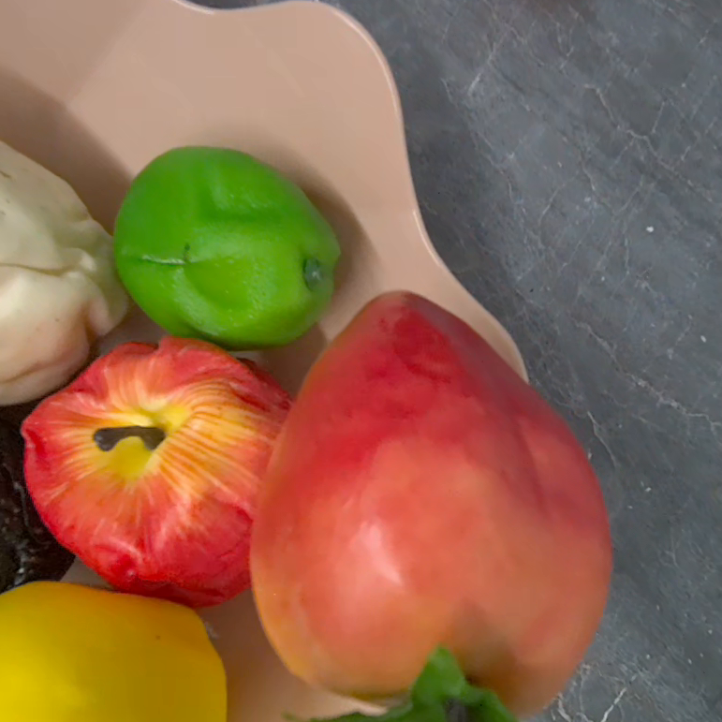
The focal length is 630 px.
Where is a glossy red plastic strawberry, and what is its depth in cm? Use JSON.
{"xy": [427, 501], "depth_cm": 8.0}
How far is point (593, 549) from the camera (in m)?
0.097
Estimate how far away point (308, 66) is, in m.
0.171
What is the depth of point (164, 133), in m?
0.189
